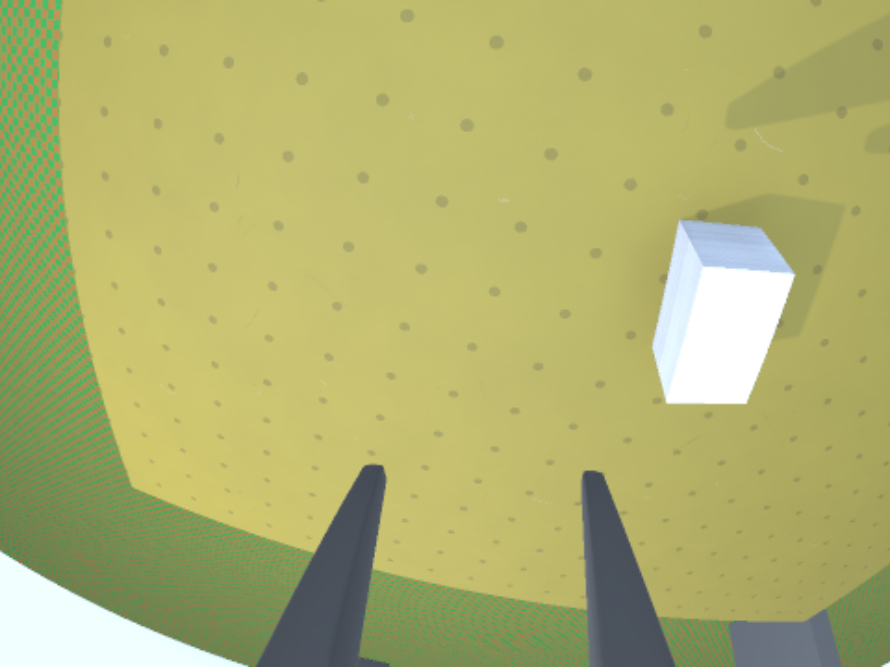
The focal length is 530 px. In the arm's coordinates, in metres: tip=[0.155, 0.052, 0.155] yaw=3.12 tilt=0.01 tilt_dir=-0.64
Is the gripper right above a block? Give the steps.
Block: pixel (718, 312)
Going straight down, the gripper lands at: (505, 237)
Error right in the image ≈ 0.095 m
Error up in the image ≈ -0.010 m
Image right, in the arm's axes = (cos(yaw), sin(yaw)) = (cos(3.12), sin(3.12)) = (-1.000, 0.022)
Image up, in the arm's axes = (-sin(yaw), cos(yaw)) = (-0.022, -1.000)
Move = error right * image right + error up * image up = 0.095 * (-1.000, 0.022) + (-0.010) * (-0.022, -1.000) = (-0.095, 0.012) m
Goal = tip + move = (0.155, 0.052) + (-0.095, 0.012) = (0.060, 0.064) m
Distance to move = sqrt((-0.095)^2 + 0.012^2) = 0.096 m
Lined up (within 0.02 m)? 0.096 >= 0.02, so no
